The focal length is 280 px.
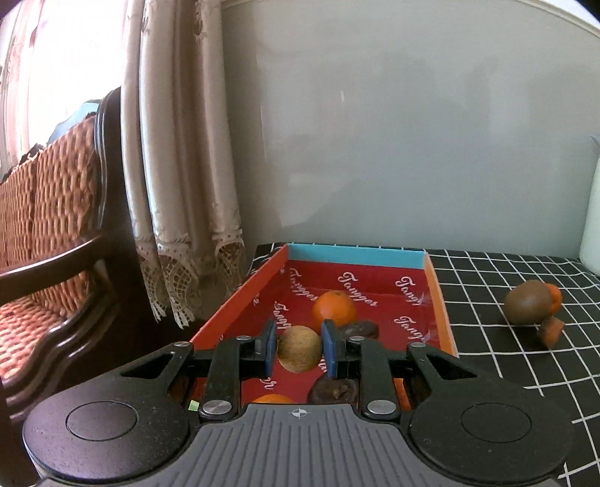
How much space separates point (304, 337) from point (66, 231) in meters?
0.700

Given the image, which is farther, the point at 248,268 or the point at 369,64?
the point at 248,268

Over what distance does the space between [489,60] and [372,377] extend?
1.847ft

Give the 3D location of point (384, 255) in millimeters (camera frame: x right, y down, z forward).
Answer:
(95, -3, 307)

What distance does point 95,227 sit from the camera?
0.493 metres

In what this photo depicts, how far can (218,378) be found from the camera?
7.3cm

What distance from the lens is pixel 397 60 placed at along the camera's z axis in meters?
0.381

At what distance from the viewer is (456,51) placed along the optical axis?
337mm

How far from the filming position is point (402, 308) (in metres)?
0.293

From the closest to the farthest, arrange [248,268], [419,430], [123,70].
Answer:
[419,430], [123,70], [248,268]

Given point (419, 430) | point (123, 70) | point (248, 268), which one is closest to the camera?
point (419, 430)

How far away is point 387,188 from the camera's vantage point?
47.5 cm

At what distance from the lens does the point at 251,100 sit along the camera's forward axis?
1.580ft

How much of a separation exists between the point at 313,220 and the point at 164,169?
0.290 m

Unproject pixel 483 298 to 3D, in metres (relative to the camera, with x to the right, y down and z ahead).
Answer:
(0.231, 0.050, 0.299)

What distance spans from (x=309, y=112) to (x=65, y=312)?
80.4cm

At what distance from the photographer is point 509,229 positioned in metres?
0.422

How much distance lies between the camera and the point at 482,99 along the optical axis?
359 millimetres

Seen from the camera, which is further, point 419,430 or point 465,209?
point 465,209

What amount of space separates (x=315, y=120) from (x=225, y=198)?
0.222 m

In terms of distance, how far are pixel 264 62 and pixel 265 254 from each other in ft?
1.242

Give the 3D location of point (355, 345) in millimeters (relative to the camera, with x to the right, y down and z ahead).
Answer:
(20, 33, 100)

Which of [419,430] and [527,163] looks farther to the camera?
[527,163]
